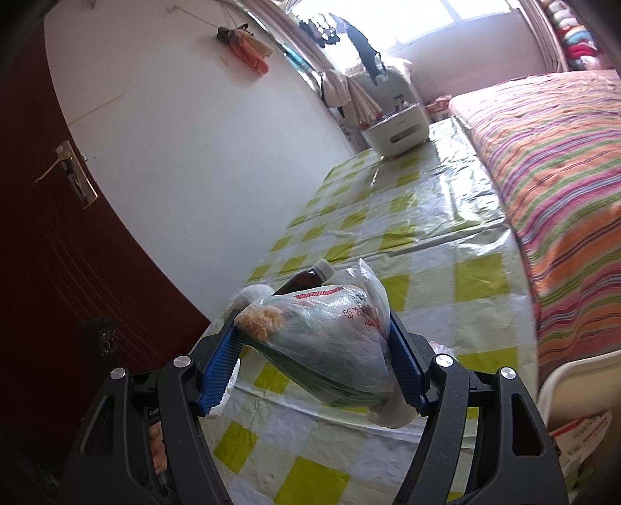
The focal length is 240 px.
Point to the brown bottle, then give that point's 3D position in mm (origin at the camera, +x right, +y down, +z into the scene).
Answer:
(310, 277), at (-2, 32, 329)

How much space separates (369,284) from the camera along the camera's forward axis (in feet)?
0.374

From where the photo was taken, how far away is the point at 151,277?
0.434 m

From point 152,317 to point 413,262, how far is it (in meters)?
0.512

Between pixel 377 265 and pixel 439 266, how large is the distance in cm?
9.1

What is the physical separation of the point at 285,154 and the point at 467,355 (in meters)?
1.087

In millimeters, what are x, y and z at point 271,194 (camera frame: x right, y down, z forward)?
(-167, -245, 947)

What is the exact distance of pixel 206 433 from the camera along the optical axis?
218mm

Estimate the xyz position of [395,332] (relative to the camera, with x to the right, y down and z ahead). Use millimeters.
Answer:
(35, 34, 94)

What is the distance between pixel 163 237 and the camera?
60.3 cm

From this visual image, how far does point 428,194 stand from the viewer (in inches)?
14.69

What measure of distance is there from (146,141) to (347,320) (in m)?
0.827

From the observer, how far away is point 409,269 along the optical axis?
268 mm

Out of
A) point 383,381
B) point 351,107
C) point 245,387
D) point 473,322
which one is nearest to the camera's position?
point 383,381

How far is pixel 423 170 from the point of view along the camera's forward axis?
0.460 meters

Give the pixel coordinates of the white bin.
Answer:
[575, 372]

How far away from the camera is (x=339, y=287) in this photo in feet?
0.387

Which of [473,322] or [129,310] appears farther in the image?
[129,310]

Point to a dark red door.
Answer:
(59, 241)

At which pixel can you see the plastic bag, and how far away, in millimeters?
(329, 349), 91 millimeters

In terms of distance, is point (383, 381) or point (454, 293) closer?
point (383, 381)
